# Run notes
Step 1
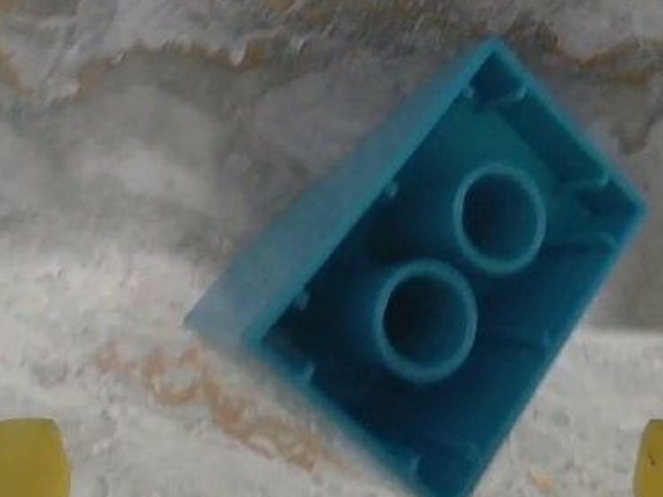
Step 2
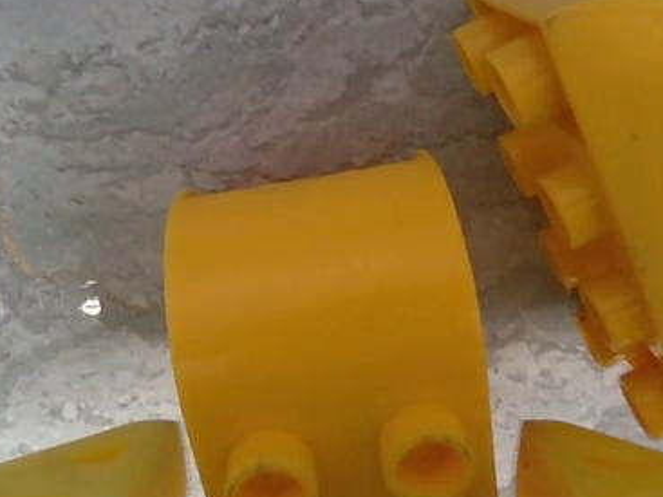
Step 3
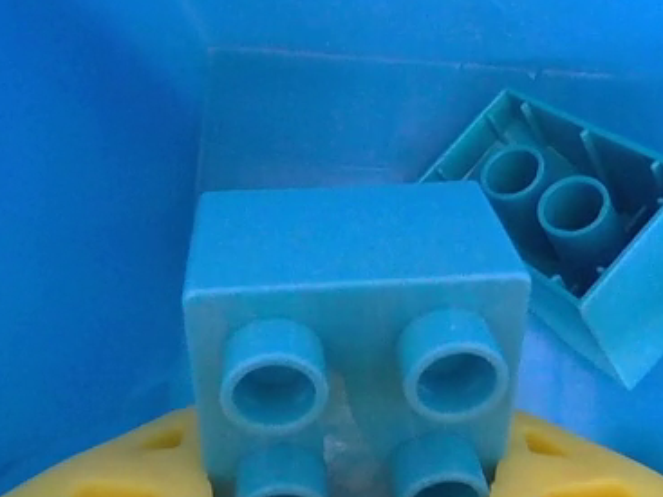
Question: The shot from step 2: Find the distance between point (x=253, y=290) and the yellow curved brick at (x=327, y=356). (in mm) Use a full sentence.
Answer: Measured point to point, point (x=253, y=290) and the yellow curved brick at (x=327, y=356) are 10 millimeters apart.

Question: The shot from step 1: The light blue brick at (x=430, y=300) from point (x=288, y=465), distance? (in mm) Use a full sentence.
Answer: The vector from the light blue brick at (x=430, y=300) to point (x=288, y=465) has a length of 61 millimeters.

